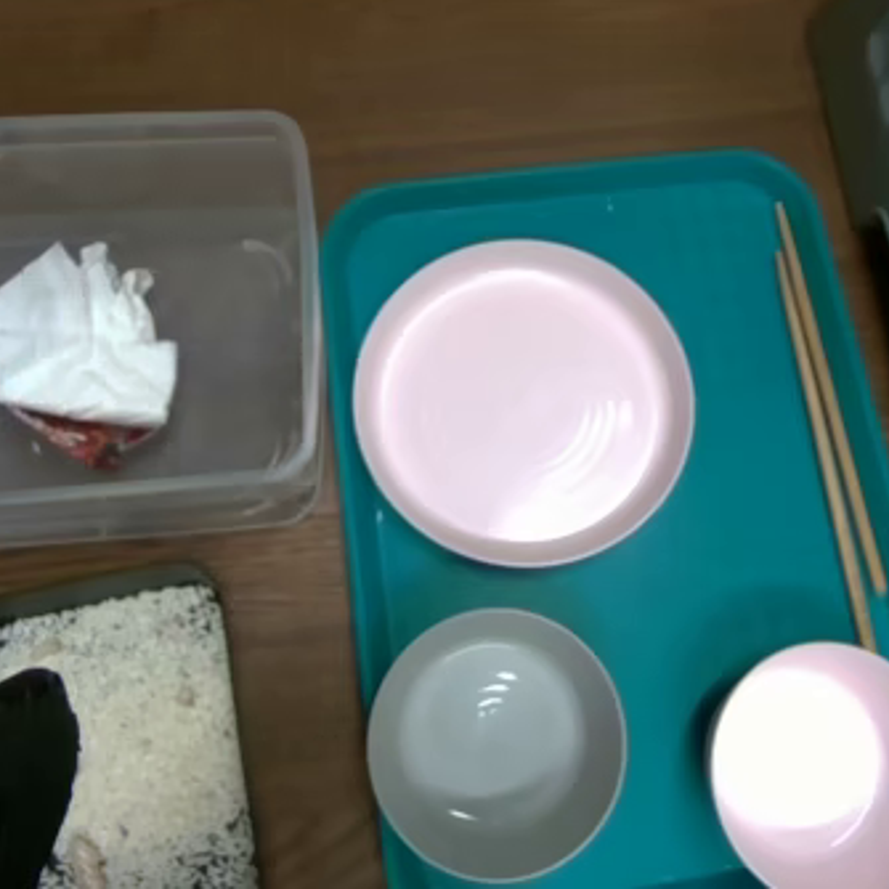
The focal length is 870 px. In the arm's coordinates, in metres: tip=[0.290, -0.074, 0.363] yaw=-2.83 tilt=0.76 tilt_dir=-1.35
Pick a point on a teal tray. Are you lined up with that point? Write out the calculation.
Teal tray: at (715, 593)
Going straight down, the gripper lands at: (426, 684)
Gap right in the image ≈ 0.157 m
Gap up in the image ≈ 0.049 m
Image right, in the arm's axes = (cos(yaw), sin(yaw)) = (cos(-2.83), sin(-2.83)) = (-0.952, -0.307)
Image up, in the arm's axes = (-sin(yaw), cos(yaw)) = (0.307, -0.952)
Move = gap right · image right + gap up · image up = 0.157 · (-0.952, -0.307) + 0.049 · (0.307, -0.952) = (-0.134, -0.095) m
Goal = tip + move = (0.290, -0.074) + (-0.134, -0.095) = (0.156, -0.169) m
Length of the move = √((-0.134)² + (-0.095)²) = 0.164 m
Lined up (within 0.02 m)? 0.164 ≥ 0.02, so no
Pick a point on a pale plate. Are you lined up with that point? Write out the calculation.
Pale plate: at (521, 383)
Going straight down, the gripper lands at: (426, 684)
Gap right in the image ≈ 0.048 m
Gap up in the image ≈ 0.163 m
Image right, in the arm's axes = (cos(yaw), sin(yaw)) = (cos(-2.83), sin(-2.83)) = (-0.952, -0.307)
Image up, in the arm's axes = (-sin(yaw), cos(yaw)) = (0.307, -0.952)
Move = gap right · image right + gap up · image up = 0.048 · (-0.952, -0.307) + 0.163 · (0.307, -0.952) = (0.004, -0.170) m
Goal = tip + move = (0.290, -0.074) + (0.004, -0.170) = (0.294, -0.244) m
Length of the move = √(0.004² + (-0.170)²) = 0.170 m
Lined up (within 0.02 m)? 0.170 ≥ 0.02, so no
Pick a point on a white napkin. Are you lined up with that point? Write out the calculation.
White napkin: at (54, 335)
Going straight down, the gripper lands at: (426, 684)
Gap right in the image ≈ -0.192 m
Gap up in the image ≈ 0.164 m
Image right, in the arm's axes = (cos(yaw), sin(yaw)) = (cos(-2.83), sin(-2.83)) = (-0.952, -0.307)
Image up, in the arm's axes = (-sin(yaw), cos(yaw)) = (0.307, -0.952)
Move = gap right · image right + gap up · image up = -0.192 · (-0.952, -0.307) + 0.164 · (0.307, -0.952) = (0.233, -0.097) m
Goal = tip + move = (0.290, -0.074) + (0.233, -0.097) = (0.523, -0.171) m
Length of the move = √(0.233² + (-0.097)²) = 0.252 m
Lined up (within 0.02 m)? 0.252 ≥ 0.02, so no
